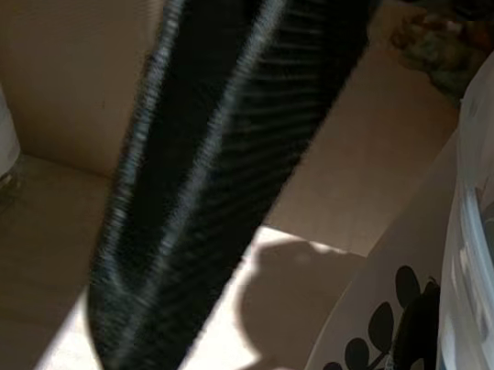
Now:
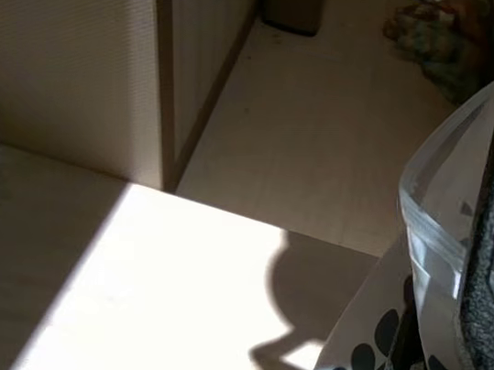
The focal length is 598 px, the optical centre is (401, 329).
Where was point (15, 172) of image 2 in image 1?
[36, 181]
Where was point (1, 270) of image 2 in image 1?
[24, 276]
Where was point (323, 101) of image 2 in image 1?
[332, 109]
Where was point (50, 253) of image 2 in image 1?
[71, 260]
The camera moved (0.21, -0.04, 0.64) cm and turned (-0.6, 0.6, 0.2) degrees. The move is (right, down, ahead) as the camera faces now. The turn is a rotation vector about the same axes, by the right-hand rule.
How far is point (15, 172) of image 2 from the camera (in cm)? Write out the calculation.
Same point in image 1: (36, 181)
Lens distortion: too large to triangulate
Depth by eye ≈ 29.3 cm
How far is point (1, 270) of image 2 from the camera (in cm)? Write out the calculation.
Same point in image 1: (24, 276)
Lens distortion: too large to triangulate
Depth by eye ≈ 26.3 cm
